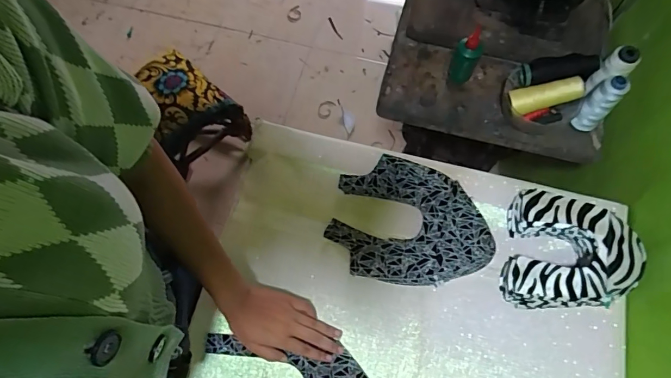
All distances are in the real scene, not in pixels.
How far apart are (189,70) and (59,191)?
1120 millimetres

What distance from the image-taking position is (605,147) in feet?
2.763

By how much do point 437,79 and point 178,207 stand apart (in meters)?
0.531

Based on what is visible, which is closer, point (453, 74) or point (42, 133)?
point (42, 133)

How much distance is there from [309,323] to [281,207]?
19.1 centimetres

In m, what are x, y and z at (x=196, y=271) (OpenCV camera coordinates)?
(-0.166, 0.098, 0.507)

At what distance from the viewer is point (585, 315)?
23.73 inches

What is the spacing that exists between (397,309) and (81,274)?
0.462 metres

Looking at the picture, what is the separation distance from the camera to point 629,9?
31.07 inches

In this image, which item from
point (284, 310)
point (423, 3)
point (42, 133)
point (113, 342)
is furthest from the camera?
point (423, 3)

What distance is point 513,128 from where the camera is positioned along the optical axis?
29.01 inches

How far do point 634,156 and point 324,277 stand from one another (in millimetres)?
571

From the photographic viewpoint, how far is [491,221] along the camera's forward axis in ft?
2.205

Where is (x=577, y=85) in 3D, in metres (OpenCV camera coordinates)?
(0.387, -0.164, 0.679)

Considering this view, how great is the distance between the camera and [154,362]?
358 mm

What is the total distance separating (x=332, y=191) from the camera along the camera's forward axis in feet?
2.250

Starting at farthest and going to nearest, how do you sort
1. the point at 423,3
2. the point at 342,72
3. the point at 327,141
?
the point at 342,72
the point at 423,3
the point at 327,141

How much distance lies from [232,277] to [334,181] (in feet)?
0.781

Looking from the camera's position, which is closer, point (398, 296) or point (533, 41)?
point (398, 296)

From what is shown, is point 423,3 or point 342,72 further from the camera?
point 342,72

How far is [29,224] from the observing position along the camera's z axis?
222mm

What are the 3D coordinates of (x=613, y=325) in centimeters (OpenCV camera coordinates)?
(39.1, 19.2, 59.9)

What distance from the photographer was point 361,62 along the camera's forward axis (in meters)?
1.712
